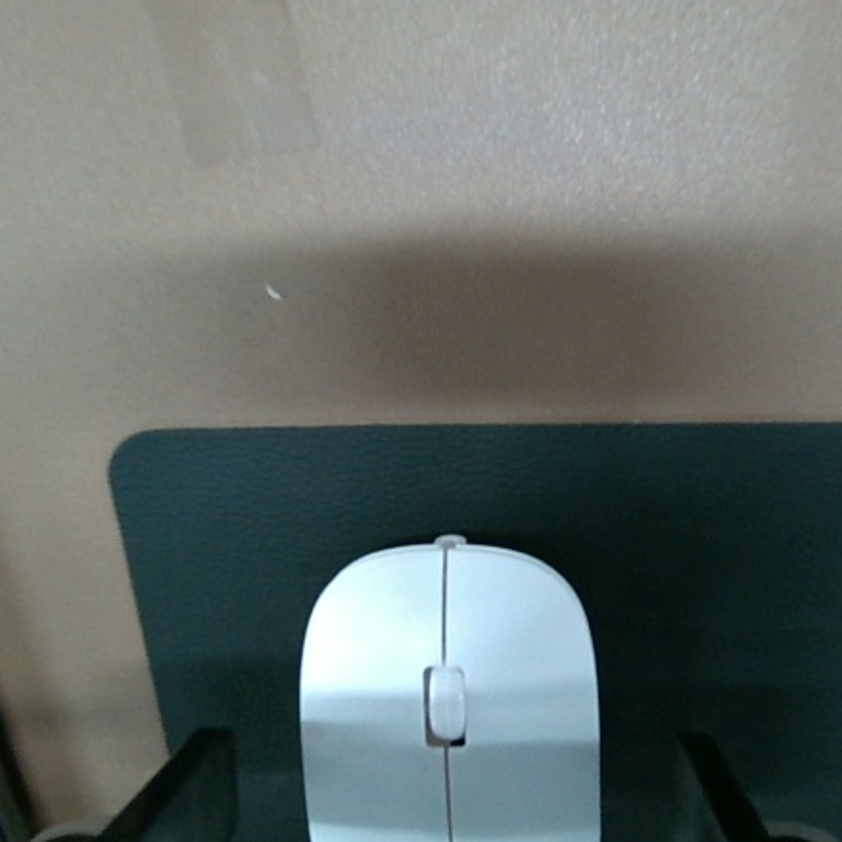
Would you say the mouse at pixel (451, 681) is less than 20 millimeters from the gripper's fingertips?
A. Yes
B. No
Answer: B.
